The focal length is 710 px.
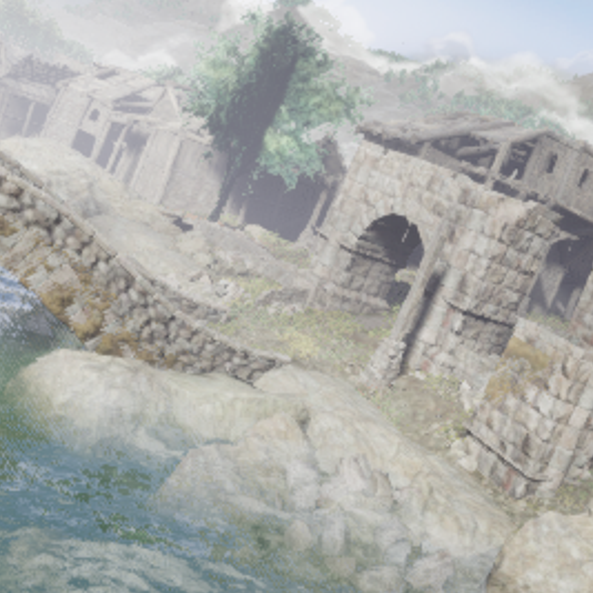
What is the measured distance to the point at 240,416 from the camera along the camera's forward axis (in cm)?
1658

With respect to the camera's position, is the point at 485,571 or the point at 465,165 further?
the point at 465,165

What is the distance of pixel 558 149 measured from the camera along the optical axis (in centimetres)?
3277

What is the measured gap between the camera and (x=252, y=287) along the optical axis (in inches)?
1086

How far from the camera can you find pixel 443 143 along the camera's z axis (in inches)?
1564

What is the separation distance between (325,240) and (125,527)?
15718mm

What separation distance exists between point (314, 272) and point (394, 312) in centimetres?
384

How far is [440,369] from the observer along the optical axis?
69.8 ft

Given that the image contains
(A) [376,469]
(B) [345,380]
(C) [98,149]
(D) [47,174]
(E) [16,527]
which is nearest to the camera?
(E) [16,527]

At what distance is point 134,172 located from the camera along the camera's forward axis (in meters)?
52.5

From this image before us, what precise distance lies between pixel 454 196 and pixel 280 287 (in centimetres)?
835

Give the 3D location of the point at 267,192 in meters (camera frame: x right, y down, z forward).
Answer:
(-1.92, -7.67, 51.13)

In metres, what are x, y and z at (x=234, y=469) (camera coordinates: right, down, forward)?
(-1.18, 3.39, 14.55)

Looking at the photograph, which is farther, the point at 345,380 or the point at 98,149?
the point at 98,149

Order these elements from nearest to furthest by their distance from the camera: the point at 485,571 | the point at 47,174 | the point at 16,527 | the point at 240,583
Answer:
the point at 16,527 → the point at 240,583 → the point at 485,571 → the point at 47,174

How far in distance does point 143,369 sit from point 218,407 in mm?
2007

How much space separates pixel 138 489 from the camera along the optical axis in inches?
552

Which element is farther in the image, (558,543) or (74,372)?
(74,372)

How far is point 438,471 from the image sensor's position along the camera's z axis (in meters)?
16.4

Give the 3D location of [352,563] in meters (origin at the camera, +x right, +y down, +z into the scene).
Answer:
(1.07, 4.80, 13.27)

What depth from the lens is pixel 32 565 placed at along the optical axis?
11.1 meters

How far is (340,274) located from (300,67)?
65.5ft

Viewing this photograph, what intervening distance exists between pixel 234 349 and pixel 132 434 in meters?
4.19
